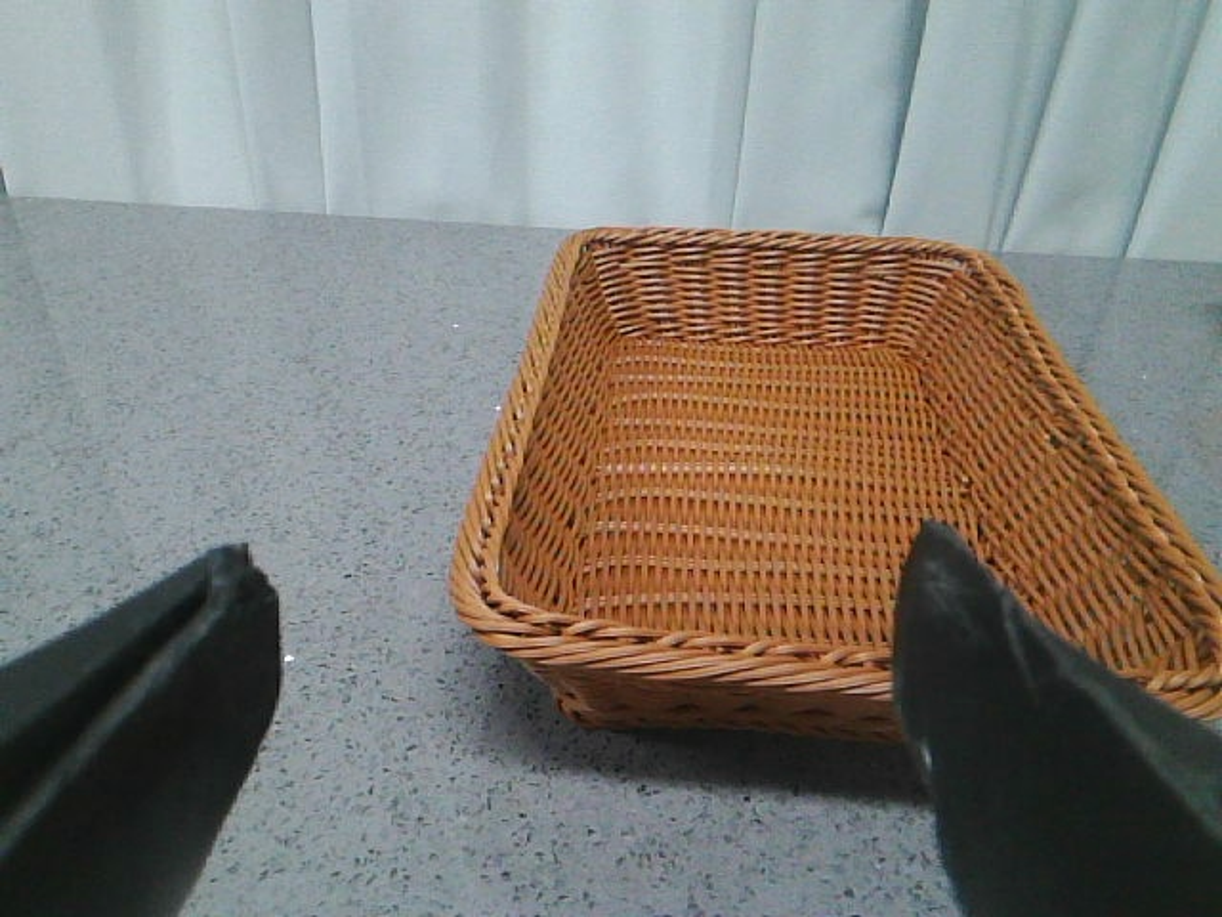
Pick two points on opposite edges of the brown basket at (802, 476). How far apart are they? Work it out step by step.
True size ≈ 24.4 cm
Edge pixels: (482, 470), (1163, 500)
Size in the image = sqrt((1163 - 482)^2 + (500 - 470)^2) = 682 px
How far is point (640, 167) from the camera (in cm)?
70.8
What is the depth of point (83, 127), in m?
0.712
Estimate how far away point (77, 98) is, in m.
0.700
